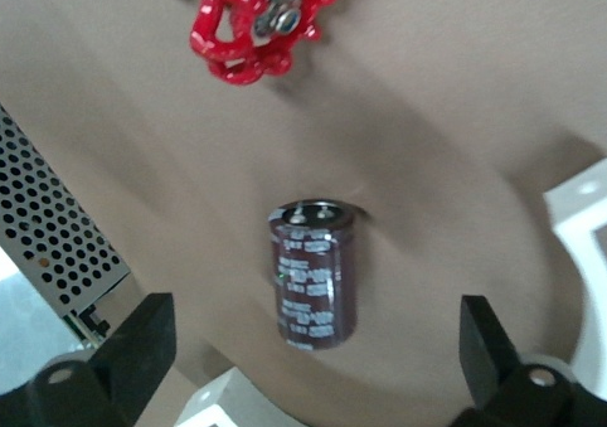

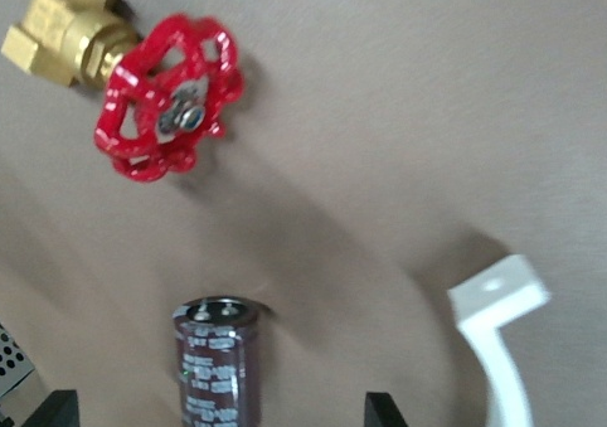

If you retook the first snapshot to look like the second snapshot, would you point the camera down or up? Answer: Up.
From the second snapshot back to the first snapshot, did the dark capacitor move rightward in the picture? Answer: Yes.
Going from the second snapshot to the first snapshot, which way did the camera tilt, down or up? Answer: Down.
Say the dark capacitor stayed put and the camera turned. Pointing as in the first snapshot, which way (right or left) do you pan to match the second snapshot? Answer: Right.
